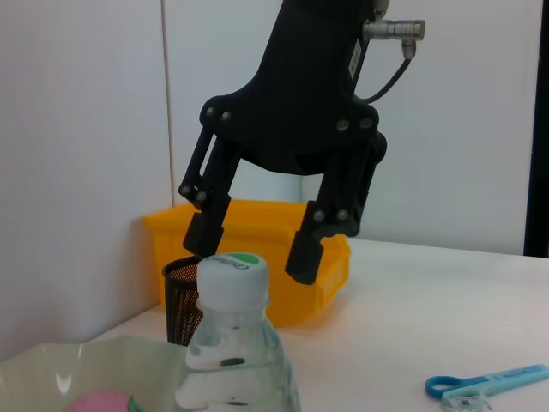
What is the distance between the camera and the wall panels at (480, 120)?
0.869 m
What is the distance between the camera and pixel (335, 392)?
0.456 m
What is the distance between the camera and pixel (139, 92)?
0.610 m
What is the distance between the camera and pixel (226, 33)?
0.766 m
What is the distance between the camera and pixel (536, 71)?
0.823 m
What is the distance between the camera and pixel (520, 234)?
0.870 m
